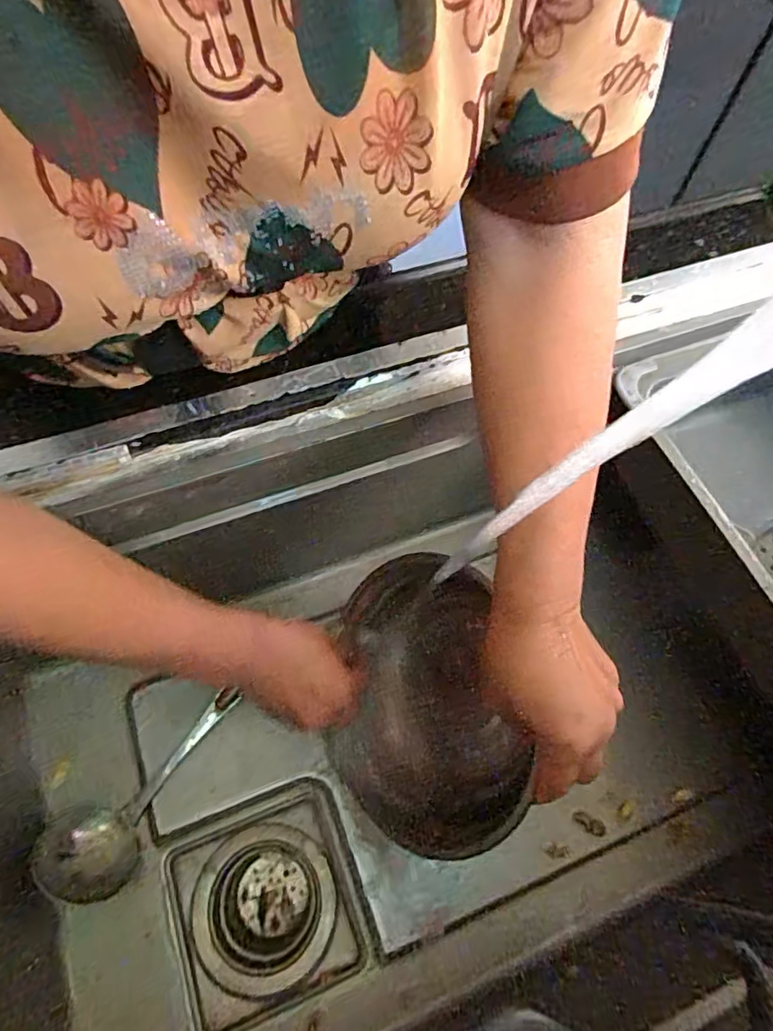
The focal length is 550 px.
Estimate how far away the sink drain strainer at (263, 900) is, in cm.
44.4
